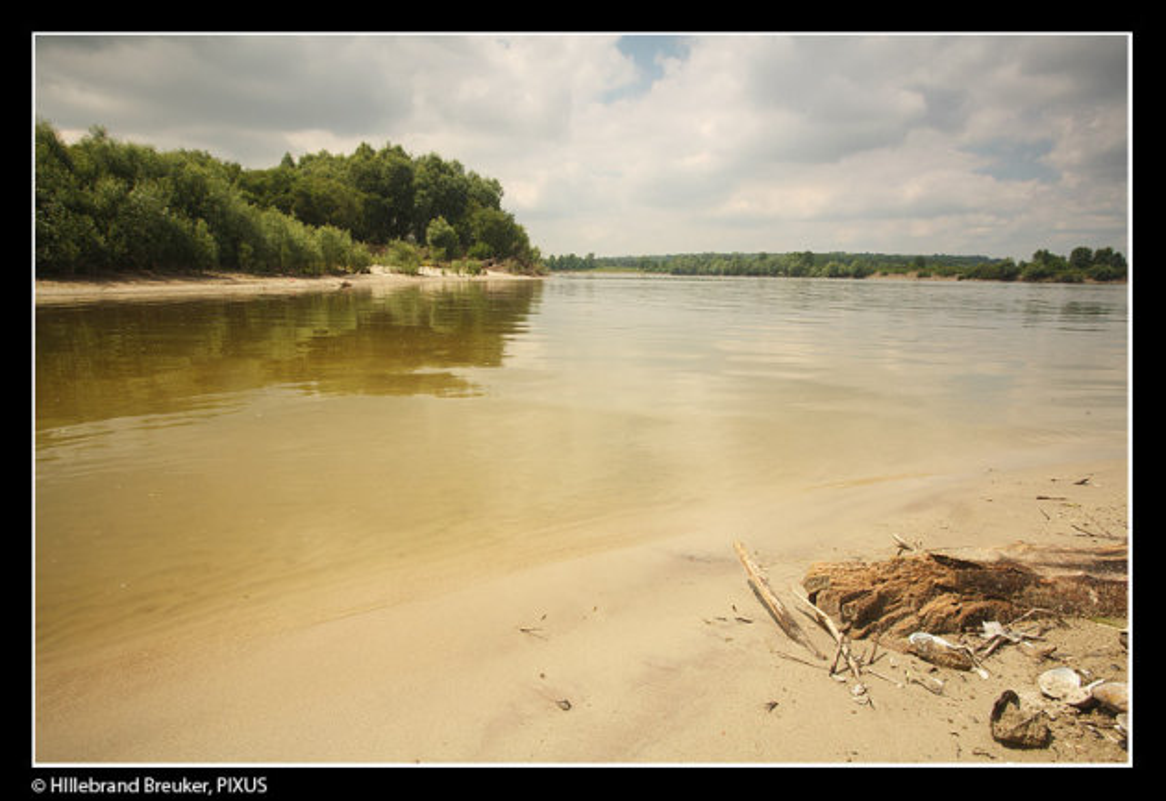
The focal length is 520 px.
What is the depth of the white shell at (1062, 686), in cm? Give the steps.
Edges: (1036, 680), (1089, 695)
True size ≈ 27.3 cm
Size in the image = sqrt((1089 - 1036)^2 + (695 - 680)^2) = 55 px
Distance from the camera = focal length * true size / size in the image = 520 * 27.3 / 55 = 258.1 cm
